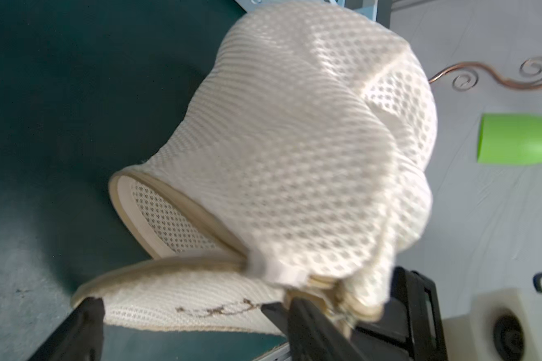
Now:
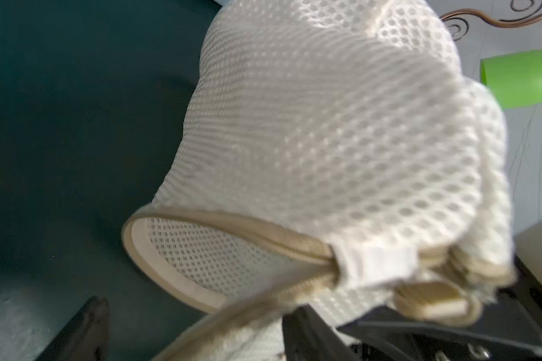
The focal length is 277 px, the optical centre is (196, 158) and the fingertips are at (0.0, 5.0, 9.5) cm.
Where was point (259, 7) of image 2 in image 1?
[281, 26]
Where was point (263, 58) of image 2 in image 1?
[265, 80]
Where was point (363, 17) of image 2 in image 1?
[366, 69]
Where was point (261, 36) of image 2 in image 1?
[271, 60]
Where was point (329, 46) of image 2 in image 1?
[319, 93]
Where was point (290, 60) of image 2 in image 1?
[285, 93]
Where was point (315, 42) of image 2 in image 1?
[310, 84]
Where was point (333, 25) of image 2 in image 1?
[339, 67]
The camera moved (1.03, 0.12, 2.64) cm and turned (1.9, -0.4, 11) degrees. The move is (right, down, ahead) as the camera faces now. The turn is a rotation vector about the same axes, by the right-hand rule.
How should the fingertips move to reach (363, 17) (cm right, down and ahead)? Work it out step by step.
Match in image 1: (366, 69)
Lens distortion: small, but non-square pixels can throw off triangulation
Depth by eye ≈ 10.3 cm
Right of the camera ≈ 6.2 cm
Down from the camera ≈ -4.9 cm
From the fingertips = (right, down, depth) − fingertips = (6.2, -4.9, 10.3) − (0.0, 5.0, 9.5) = (6.2, -9.9, 0.8) cm
Would the fingertips close on that exact spot? no
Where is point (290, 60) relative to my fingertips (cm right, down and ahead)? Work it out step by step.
Match in image 1: (285, 93)
Lens distortion: small, but non-square pixels can throw off triangulation
Depth by eye ≈ 9.8 cm
Right of the camera ≈ 3.4 cm
Down from the camera ≈ -3.2 cm
From the fingertips = (right, down, depth) − fingertips = (3.4, -3.2, 9.8) − (0.0, 5.0, 9.5) = (3.4, -8.2, 0.3) cm
Would the fingertips close on that exact spot? no
